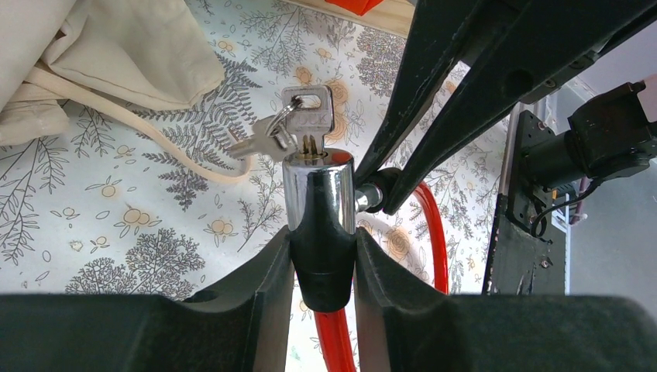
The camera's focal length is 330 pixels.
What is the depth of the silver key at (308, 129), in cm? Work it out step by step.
Real size ≈ 2.2 cm
Endpoints: (306, 86), (310, 154)
Apparent size = sqrt((310 - 306)^2 + (154 - 86)^2) = 68 px
Depth = focal length * real size / apparent size = 330 * 2.2 / 68 = 10.7 cm
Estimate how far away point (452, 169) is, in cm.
40.0
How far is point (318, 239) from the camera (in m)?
0.11
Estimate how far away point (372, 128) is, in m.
0.37
